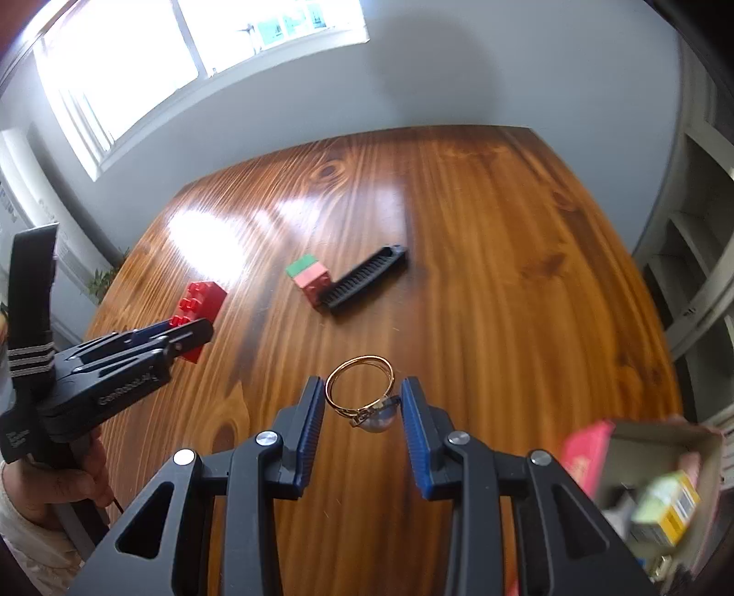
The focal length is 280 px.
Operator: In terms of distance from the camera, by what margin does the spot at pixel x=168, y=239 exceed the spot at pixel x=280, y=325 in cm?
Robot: Just about 20.7 centimeters.
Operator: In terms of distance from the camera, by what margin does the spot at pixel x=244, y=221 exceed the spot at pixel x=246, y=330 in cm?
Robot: Just about 13.7 centimeters.
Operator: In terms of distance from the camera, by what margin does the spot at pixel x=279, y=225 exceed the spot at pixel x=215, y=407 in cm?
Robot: Just about 14.6 centimeters.
